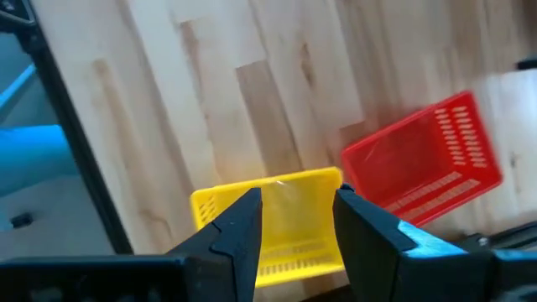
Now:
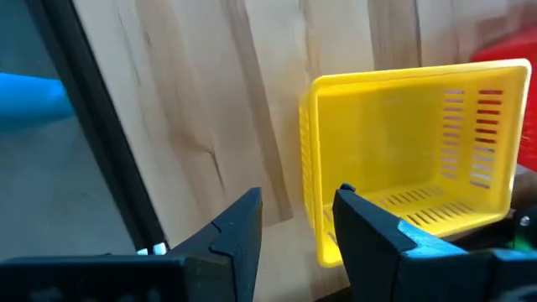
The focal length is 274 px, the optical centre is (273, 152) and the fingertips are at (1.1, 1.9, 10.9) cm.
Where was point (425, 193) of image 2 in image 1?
[315, 245]
